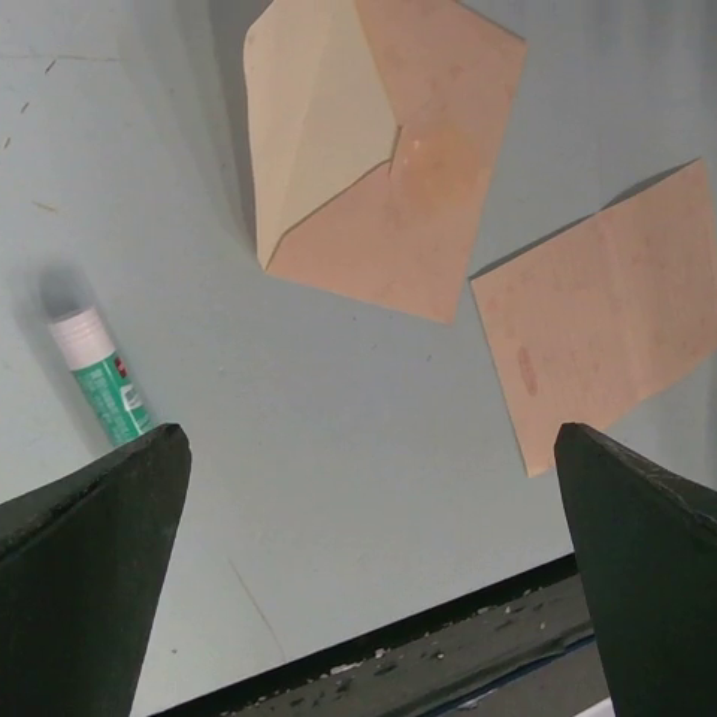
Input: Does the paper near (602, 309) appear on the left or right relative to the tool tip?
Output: Right, that's it.
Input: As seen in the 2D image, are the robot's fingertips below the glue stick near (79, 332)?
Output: Yes.
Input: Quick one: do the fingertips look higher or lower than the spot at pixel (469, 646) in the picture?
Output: In the picture, the fingertips appear higher than the spot at pixel (469, 646).
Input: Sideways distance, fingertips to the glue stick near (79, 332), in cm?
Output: Maybe 11.9 cm to the left.
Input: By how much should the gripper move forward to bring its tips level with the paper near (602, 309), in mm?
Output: The paper near (602, 309): 214 mm.
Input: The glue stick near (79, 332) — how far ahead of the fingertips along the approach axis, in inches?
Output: 3.8 in more.
